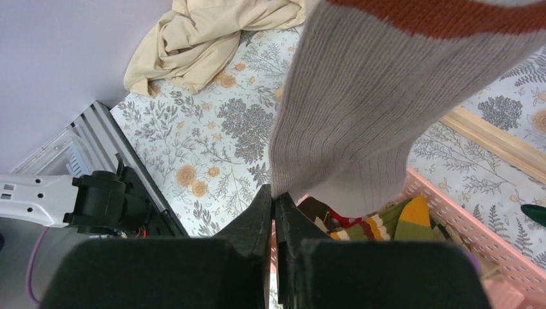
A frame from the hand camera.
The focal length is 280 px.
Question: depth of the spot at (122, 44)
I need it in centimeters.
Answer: 58.2 centimeters.

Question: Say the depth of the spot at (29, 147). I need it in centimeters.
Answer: 61.0 centimeters.

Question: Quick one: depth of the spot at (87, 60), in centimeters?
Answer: 56.1 centimeters.

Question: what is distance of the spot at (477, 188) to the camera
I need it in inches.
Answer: 15.4 inches.

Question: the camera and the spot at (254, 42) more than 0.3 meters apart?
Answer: Yes.

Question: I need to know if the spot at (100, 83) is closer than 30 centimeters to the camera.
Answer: No.

